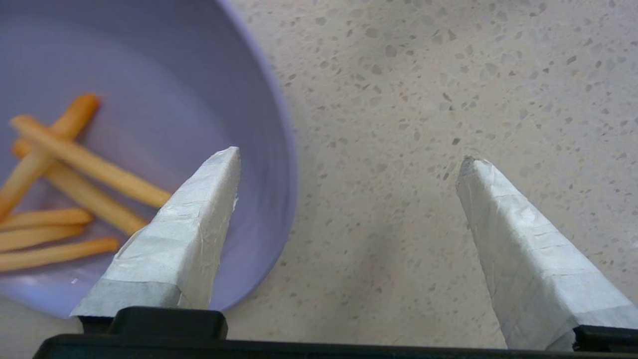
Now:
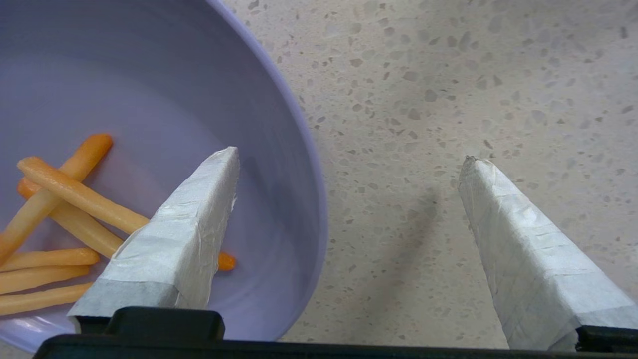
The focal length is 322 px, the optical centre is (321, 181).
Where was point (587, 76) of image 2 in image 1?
[533, 29]
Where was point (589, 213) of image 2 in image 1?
[544, 162]
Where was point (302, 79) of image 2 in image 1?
[272, 38]
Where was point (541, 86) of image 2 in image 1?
[492, 40]
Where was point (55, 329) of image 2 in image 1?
[53, 287]
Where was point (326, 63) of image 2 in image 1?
[293, 22]
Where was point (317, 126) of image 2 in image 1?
[288, 84]
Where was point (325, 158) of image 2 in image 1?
[297, 114]
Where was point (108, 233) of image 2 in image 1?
[100, 190]
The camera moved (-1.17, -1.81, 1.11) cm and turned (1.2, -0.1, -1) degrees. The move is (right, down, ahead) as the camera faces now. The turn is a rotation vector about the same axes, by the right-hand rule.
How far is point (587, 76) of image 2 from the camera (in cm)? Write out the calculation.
Match in image 1: (533, 29)
Lens distortion: small
Without the rotation = (533, 29) rotated by (-1.2, 0.1, 1) degrees = (534, 41)
Parallax in x = 534 − 587 = -53 px
Pixels from centre = 534 − 321 = 213 px
Depth = (focal length × move right − pixels from centre × move ahead) ÷ parallax = (322 × (-1.17) − 213 × 1.11) ÷ (-53) = (-376.74 − 236.43) ÷ (-53) = -613.17 ÷ (-53) = 11.6 cm
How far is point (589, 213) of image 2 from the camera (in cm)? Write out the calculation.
Match in image 1: (544, 162)
Lens distortion: small
Without the rotation = (544, 162) rotated by (-1.2, 0.1, 1) degrees = (545, 173)
Parallax in x = 545 − 589 = -44 px
Pixels from centre = 545 − 321 = 224 px
Depth = (focal length × move right − pixels from centre × move ahead) ÷ parallax = (322 × (-1.17) − 224 × 1.11) ÷ (-44) = (-376.74 − 248.64) ÷ (-44) = -625.38 ÷ (-44) = 14.2 cm
